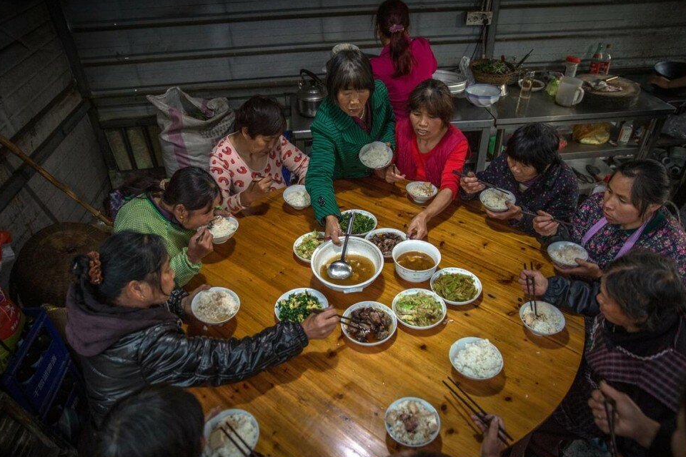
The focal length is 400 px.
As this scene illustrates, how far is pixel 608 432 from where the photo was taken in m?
2.01

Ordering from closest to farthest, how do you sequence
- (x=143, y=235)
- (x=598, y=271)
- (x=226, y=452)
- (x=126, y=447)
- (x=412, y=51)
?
(x=126, y=447), (x=226, y=452), (x=143, y=235), (x=598, y=271), (x=412, y=51)

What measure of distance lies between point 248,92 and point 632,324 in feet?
19.4

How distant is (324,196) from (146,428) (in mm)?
2057

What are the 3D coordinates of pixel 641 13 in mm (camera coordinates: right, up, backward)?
(4599, 3309, -6132)

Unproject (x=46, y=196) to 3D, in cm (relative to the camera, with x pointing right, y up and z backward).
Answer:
(-356, 38, -484)

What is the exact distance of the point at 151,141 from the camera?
647 centimetres

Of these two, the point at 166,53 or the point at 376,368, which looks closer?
the point at 376,368

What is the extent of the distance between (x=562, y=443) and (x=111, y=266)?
315cm

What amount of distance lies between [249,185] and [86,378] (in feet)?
6.47

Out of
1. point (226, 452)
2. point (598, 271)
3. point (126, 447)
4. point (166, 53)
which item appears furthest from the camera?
point (166, 53)

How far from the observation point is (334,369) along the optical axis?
221 centimetres

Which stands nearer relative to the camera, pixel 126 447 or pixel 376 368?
pixel 126 447

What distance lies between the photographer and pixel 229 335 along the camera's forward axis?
2423mm

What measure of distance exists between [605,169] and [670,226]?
407 cm

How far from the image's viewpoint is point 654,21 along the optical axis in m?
6.19

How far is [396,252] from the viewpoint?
2841 millimetres

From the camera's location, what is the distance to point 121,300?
6.97 ft

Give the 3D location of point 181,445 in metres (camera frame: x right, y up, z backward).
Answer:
(-0.64, -0.87, -1.60)

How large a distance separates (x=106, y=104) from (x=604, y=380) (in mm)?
6966

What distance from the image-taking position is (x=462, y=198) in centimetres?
352

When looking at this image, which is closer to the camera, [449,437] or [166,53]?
[449,437]

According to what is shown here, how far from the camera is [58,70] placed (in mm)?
5465
